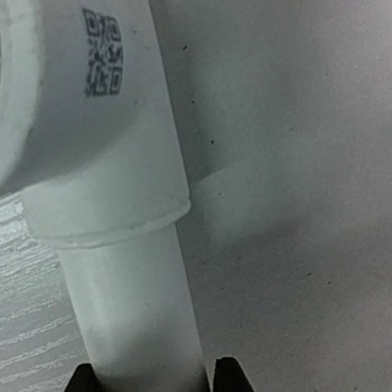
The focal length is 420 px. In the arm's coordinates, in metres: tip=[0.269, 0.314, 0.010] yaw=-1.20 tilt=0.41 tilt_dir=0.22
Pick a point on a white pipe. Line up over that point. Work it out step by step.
White pipe: at (138, 324)
Going straight down, the gripper lands at: (168, 376)
Gap right in the picture ≈ -0.007 m
Gap up in the picture ≈ 0.021 m
Picture right, in the arm's axes = (cos(yaw), sin(yaw)) = (cos(-1.20), sin(-1.20)) = (0.362, -0.932)
Picture up, in the arm's axes = (-sin(yaw), cos(yaw)) = (0.932, 0.362)
Move = gap right · picture right + gap up · picture up = -0.007 · (0.362, -0.932) + 0.021 · (0.932, 0.362) = (0.017, 0.014) m
Target = tip + move = (0.269, 0.314) + (0.017, 0.014) = (0.286, 0.328) m
Length of the move = √(0.017² + 0.014²) = 0.022 m
Lined up before moving (within 0.02 m)? 0.022 ≥ 0.02, so no
